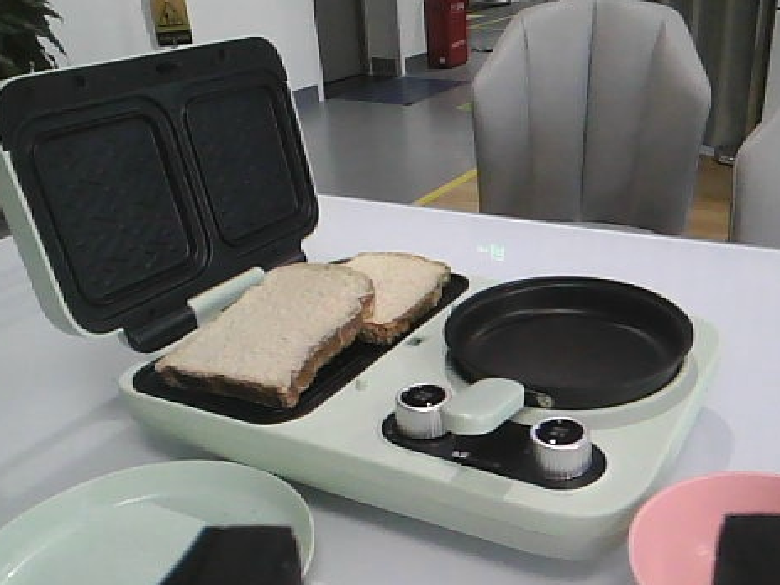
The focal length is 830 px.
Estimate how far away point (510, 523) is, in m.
0.42
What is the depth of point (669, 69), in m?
1.65
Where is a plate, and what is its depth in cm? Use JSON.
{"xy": [64, 574], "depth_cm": 45.9}
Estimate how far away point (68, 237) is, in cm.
52.3
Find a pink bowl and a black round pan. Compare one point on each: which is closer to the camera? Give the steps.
Pink bowl: at (678, 525), depth ~ 41.8 cm
Black round pan: at (587, 343), depth ~ 57.5 cm
Compare the depths: 41.8 < 57.5
Closer: pink bowl
